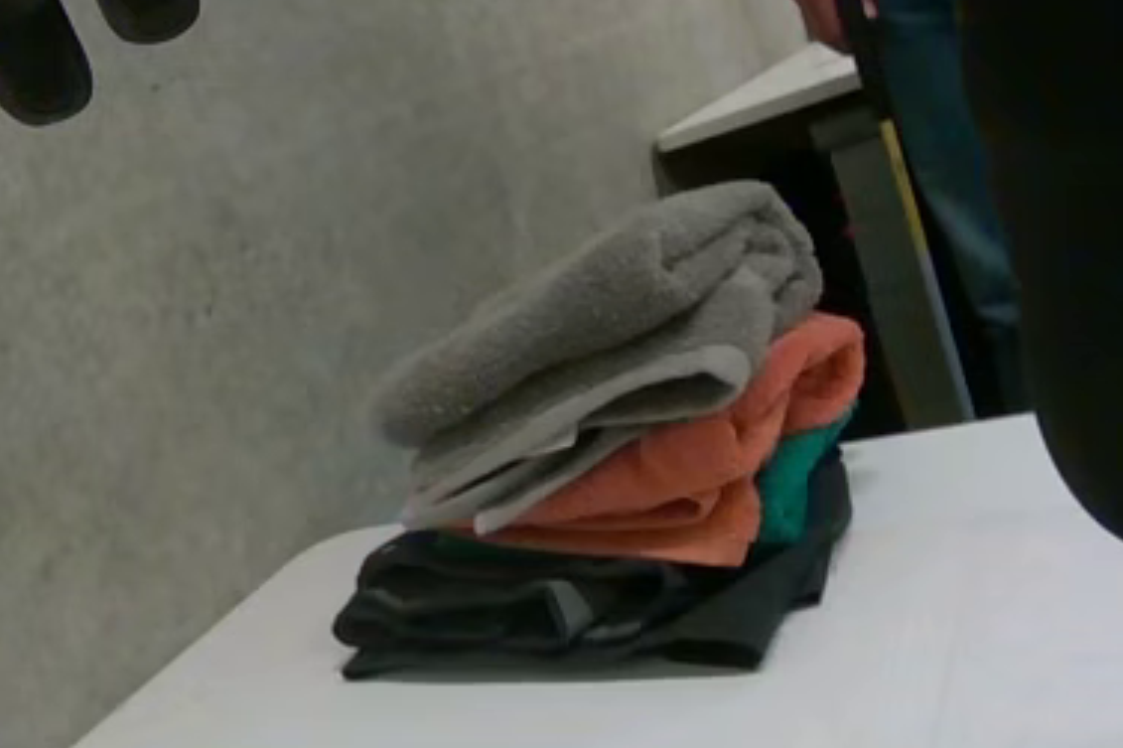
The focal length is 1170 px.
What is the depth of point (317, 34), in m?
1.11
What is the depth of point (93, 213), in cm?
84.6
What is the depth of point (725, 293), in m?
0.53
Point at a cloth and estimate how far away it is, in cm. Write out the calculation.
Pixel: (427, 612)
Opposite edges: (342, 643), (832, 556)
Size in the image = sqrt((832 - 342)^2 + (643 - 556)^2) = 498 px
Physical size ≈ 27.4 cm
Depth = focal length * physical size / size in the image = 1170 * 27.4 / 498 = 64.4 cm
